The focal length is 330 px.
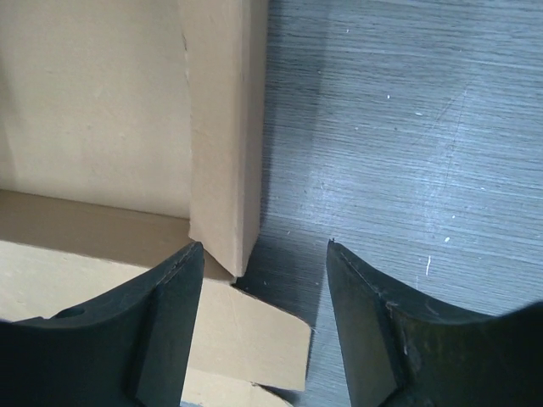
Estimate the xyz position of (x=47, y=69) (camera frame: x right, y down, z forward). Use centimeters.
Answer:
(-16.8, -10.6, 25.3)

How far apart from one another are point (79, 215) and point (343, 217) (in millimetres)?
214

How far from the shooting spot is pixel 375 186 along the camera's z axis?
231mm

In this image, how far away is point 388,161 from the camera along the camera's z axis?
0.221 m

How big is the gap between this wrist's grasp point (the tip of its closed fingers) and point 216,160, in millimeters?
62

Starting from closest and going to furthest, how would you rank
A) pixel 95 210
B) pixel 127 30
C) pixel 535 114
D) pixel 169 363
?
pixel 169 363, pixel 535 114, pixel 127 30, pixel 95 210

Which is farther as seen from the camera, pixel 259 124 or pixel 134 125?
pixel 134 125

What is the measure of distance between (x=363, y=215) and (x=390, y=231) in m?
0.023

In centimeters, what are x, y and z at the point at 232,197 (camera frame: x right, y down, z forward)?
(-1.9, -0.6, 18.9)

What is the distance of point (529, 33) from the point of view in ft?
0.578

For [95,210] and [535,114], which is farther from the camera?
[95,210]

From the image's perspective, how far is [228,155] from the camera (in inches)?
7.07

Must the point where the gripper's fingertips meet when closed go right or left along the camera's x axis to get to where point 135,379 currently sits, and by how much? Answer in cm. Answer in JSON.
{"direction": "left", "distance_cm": 2.8}

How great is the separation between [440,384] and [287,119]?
0.632 ft

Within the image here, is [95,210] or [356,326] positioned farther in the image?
[95,210]

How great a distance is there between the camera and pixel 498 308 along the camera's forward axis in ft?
0.805

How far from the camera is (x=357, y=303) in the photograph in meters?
0.098

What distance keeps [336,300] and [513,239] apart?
16.9cm

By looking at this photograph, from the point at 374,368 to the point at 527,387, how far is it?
0.160 ft

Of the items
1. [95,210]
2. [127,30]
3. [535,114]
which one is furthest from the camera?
[95,210]

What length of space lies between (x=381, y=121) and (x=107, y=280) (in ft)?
0.690

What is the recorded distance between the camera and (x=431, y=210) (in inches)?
8.98

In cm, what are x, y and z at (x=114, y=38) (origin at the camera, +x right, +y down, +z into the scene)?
(-10.6, -11.8, 23.1)

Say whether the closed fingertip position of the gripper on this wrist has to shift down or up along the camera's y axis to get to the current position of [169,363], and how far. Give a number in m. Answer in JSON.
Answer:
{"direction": "down", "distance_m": 0.029}

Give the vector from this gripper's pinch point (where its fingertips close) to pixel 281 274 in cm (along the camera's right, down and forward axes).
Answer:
(1.4, 3.9, 13.2)

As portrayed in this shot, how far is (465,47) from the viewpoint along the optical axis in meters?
0.185

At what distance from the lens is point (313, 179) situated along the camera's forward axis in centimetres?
23.9
